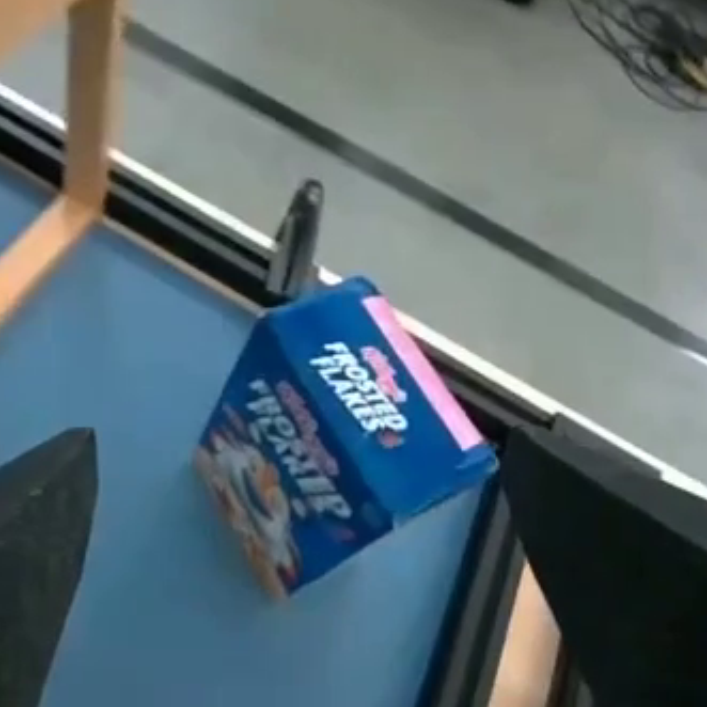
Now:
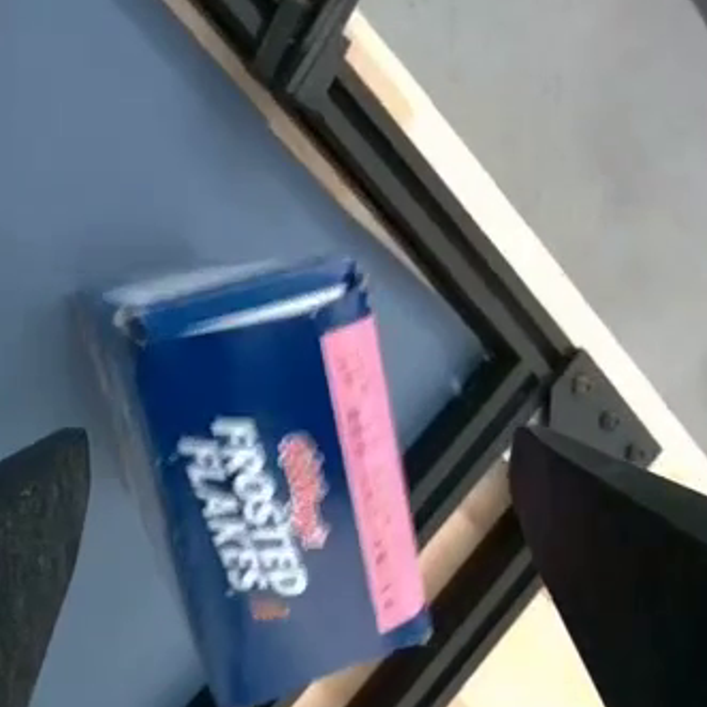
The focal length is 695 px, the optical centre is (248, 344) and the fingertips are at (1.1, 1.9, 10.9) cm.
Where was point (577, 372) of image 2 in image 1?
[560, 430]
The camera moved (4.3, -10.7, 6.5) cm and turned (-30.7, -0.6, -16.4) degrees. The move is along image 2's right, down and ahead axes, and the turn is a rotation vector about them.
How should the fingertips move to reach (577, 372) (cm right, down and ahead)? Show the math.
In image 1: (560, 430)
Lens distortion: small
Without the rotation = (560, 430) rotated by (30.7, 0.6, 16.4) degrees = (600, 141)
Disparity in y = 141 − 372 = -231 px
Pixels from centre = 141 − 344 = -203 px
Depth = (focal length × move down − pixels from centre × move ahead) ÷ disparity = (695 × (-10.7) − (-203) × 6.5) ÷ (-231) = (-7436.5 − (-1319.5)) ÷ (-231) = -6117 ÷ (-231) = 26.5 cm
Right of the camera ≈ 12.7 cm
Down from the camera ≈ 1.1 cm
From the fingertips = (right, down, depth) − fingertips = (12.7, 1.1, 26.5) − (1.1, 1.9, 10.9) = (11.6, -0.8, 15.6) cm
Between the fingers? no
